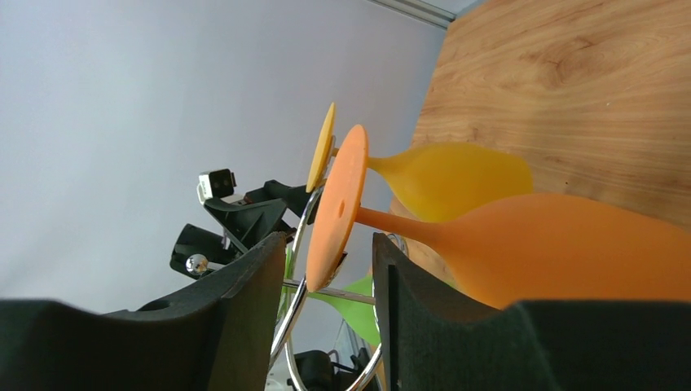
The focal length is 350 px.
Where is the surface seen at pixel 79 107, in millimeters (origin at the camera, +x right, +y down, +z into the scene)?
(-586, -190, 773)

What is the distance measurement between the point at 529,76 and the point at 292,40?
53.4 centimetres

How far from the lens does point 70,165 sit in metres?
0.796

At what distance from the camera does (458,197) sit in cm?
27.2

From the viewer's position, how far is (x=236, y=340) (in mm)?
75

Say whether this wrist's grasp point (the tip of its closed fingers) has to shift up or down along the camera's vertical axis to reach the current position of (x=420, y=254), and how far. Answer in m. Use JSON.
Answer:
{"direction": "down", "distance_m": 0.087}

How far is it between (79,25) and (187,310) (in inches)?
36.98

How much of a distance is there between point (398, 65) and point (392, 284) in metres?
0.819

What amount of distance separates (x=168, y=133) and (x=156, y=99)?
79 millimetres

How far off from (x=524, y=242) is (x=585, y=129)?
0.256 m

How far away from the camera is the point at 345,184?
14.5cm

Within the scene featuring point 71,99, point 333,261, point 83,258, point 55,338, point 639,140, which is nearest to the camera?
point 55,338

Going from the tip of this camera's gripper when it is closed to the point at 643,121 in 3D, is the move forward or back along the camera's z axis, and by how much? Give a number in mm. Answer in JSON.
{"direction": "forward", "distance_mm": 130}

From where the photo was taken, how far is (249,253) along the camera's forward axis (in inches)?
4.44

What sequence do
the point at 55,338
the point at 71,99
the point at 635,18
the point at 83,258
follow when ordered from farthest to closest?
the point at 83,258
the point at 71,99
the point at 635,18
the point at 55,338

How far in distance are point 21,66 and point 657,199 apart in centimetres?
107.5

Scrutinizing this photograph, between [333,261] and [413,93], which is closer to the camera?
[333,261]

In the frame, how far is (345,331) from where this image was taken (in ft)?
2.966

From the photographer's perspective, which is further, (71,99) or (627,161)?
(71,99)

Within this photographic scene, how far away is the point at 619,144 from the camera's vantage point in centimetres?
29.4

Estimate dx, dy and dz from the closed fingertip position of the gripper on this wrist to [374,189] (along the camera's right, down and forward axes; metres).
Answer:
(0.086, -0.029, 0.725)

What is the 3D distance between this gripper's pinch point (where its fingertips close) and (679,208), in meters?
0.253

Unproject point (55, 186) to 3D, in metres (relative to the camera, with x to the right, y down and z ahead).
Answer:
(-0.664, -0.015, 0.802)

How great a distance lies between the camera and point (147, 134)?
0.801m

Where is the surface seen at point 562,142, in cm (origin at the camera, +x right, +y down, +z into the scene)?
(22.7, -5.3, 35.8)

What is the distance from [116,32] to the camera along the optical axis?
2.461 feet

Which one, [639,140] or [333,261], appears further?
[639,140]
